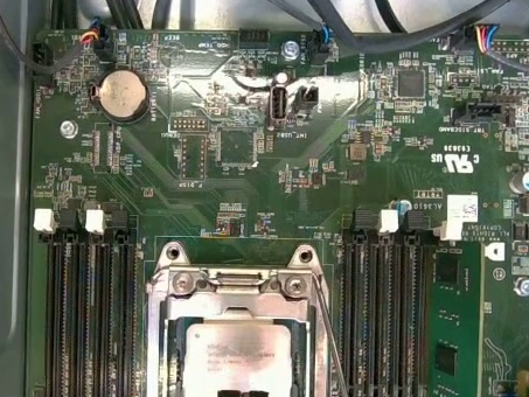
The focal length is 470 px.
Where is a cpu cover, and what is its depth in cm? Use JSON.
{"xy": [238, 287], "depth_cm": 19.1}
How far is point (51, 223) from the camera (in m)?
0.182
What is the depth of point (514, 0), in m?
0.208
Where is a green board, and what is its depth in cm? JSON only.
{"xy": [199, 180], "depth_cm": 19.8}
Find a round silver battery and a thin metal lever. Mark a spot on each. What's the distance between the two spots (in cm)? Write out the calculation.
Round silver battery: pixel (124, 93), depth ≈ 19.3 cm
Thin metal lever: pixel (336, 355), depth ≈ 19.2 cm
Offset in the image plane ≈ 14.0 cm
Depth offset = 19.3 - 19.2 = 0.1 cm
Total distance = √(offset in the image plane² + depth offset²) = √(14.0² + 0.1²) = 14.0 cm
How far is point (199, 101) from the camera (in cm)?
19.8
